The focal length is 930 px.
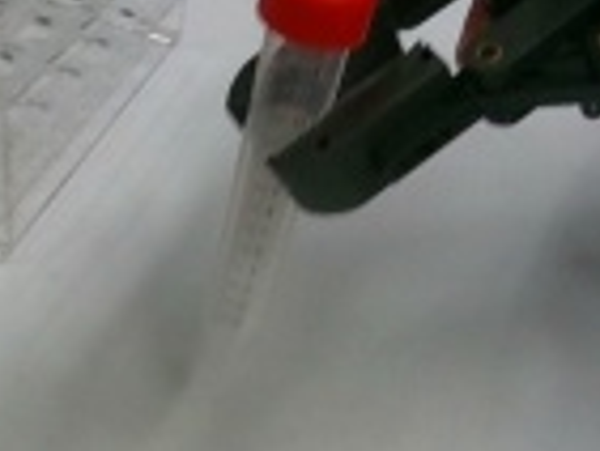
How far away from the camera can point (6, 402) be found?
279 millimetres

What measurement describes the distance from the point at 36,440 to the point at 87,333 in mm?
42

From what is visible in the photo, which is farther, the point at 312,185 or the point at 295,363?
the point at 295,363

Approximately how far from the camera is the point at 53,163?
0.343 metres

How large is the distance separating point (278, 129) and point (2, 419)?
14.5 centimetres

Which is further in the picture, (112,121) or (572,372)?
(112,121)

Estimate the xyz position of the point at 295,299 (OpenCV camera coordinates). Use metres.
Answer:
(-0.003, 0.026, 0.331)

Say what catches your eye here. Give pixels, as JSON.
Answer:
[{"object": "clear plastic rack", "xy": [10, 36]}]

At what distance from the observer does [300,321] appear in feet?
1.063

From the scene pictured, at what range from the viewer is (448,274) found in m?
0.352

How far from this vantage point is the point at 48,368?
0.291m

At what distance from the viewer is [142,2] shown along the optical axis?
37.3 centimetres

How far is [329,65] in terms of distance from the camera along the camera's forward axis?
6.91 inches

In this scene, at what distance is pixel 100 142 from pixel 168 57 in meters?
0.068

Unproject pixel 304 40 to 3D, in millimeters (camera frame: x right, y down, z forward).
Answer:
(0, -34, 168)

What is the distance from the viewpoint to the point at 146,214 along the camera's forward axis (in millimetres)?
345

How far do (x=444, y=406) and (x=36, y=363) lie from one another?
0.132m

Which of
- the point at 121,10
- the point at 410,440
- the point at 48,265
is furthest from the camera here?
the point at 121,10
